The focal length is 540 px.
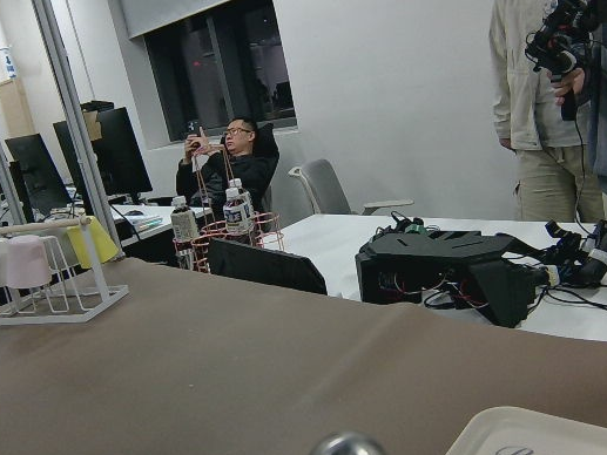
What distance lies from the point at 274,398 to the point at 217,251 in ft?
1.912

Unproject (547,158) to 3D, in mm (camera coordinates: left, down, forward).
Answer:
(-814, -229, 1808)

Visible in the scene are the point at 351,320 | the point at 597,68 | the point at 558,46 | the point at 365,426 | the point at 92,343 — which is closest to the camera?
the point at 365,426

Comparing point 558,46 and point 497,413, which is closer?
point 497,413

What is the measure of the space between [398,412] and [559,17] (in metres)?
0.943

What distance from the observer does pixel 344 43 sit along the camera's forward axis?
297.4 cm

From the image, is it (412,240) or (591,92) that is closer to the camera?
(412,240)

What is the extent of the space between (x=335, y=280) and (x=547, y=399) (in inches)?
27.63

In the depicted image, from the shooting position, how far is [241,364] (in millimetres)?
706

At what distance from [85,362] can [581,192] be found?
1.608 metres

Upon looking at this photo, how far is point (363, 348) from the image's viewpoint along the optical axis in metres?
0.678

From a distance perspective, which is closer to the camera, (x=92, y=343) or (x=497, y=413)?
(x=497, y=413)

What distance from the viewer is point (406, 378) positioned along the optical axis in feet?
1.971

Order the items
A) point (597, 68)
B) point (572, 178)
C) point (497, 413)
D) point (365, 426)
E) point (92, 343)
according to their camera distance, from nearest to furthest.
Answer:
1. point (497, 413)
2. point (365, 426)
3. point (92, 343)
4. point (597, 68)
5. point (572, 178)

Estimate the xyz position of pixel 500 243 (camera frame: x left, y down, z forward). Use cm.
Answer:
(-31.9, 2.6, 87.8)

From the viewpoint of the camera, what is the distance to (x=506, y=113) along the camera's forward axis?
6.567 ft

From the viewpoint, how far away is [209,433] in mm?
575

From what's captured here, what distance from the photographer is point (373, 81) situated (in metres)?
2.925

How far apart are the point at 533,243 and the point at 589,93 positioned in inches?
19.67

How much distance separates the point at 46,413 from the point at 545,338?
2.006ft

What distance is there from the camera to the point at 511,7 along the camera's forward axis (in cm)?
181.2

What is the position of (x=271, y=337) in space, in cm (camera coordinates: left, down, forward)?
(4.5, 15.4, 76.4)

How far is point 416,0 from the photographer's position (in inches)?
103.64
